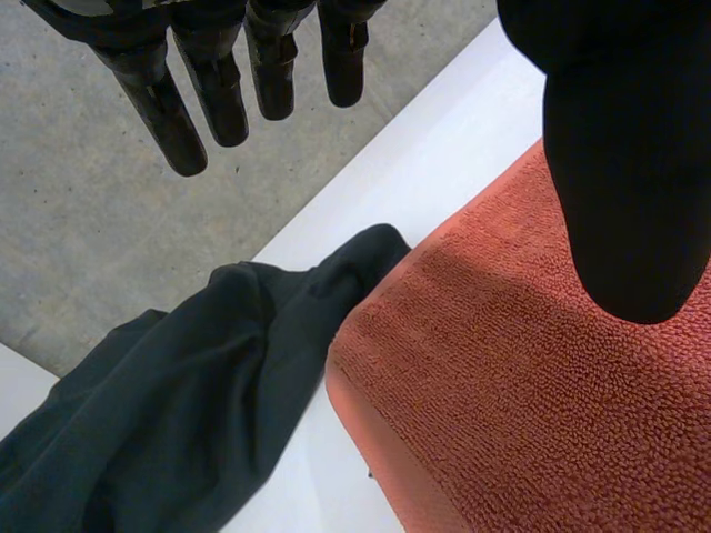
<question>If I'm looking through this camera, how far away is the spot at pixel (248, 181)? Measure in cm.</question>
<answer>I'd say 58.6 cm.</answer>
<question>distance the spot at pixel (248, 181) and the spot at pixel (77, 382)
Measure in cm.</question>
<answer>I'd say 36.2 cm.</answer>
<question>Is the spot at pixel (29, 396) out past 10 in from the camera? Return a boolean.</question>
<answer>true</answer>
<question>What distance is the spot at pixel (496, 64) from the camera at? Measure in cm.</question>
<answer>The depth is 46.4 cm.</answer>
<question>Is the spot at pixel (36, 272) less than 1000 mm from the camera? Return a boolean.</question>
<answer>true</answer>
